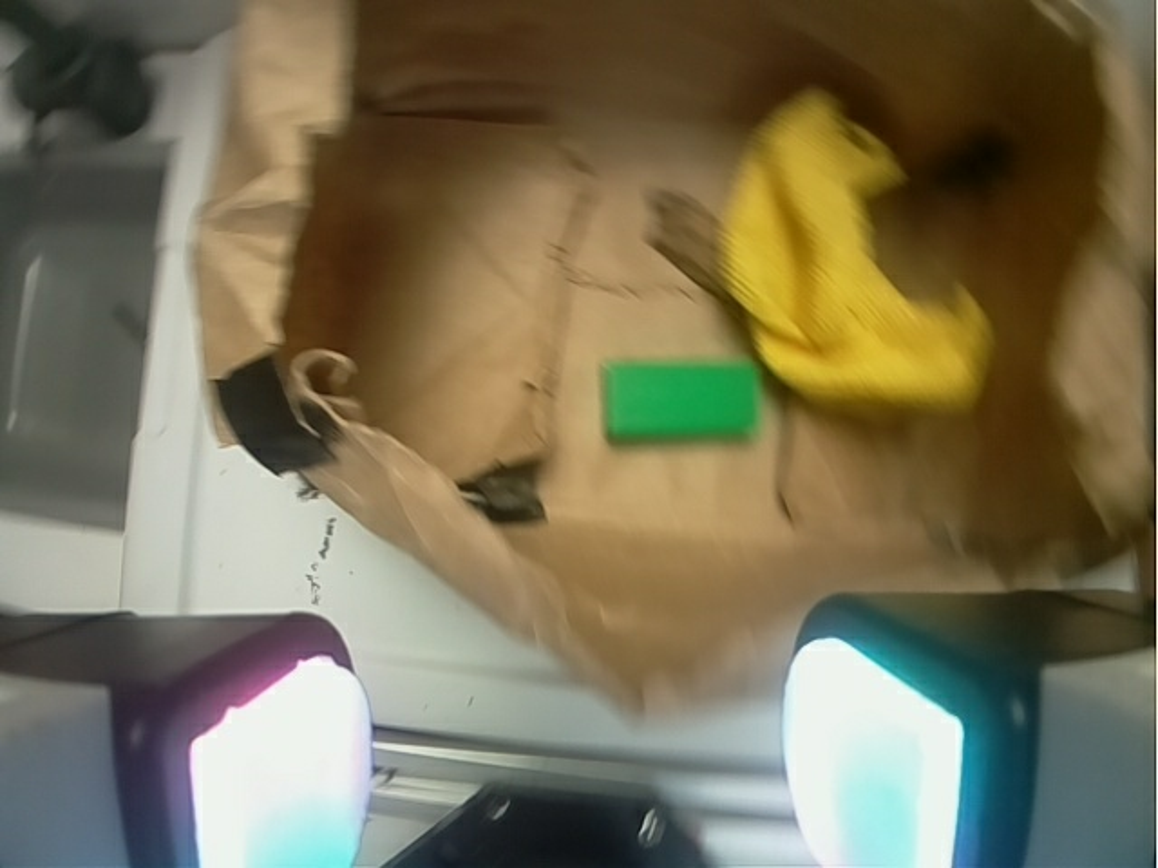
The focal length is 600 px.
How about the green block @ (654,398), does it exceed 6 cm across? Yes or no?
no
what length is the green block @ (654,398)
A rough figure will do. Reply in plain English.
Estimated 6 cm.
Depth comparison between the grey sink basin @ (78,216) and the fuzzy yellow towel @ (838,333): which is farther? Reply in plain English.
The grey sink basin is deeper.
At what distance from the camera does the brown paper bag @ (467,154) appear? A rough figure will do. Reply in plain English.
Maybe 25 cm.
